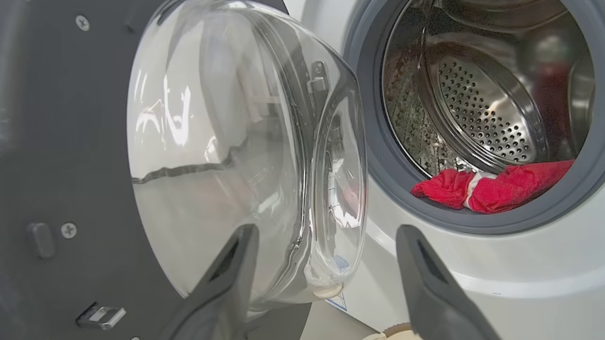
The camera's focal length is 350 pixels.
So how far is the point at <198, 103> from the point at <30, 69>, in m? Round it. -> Around 0.09 meters.
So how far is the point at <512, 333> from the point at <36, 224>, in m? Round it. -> Around 0.51 meters.
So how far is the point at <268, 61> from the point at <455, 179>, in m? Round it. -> Around 0.34 meters.
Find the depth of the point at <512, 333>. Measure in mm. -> 417 millimeters from the camera.
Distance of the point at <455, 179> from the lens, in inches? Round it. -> Approximately 20 inches.
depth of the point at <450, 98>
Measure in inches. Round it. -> The point at <450, 98> sits about 31 inches away.
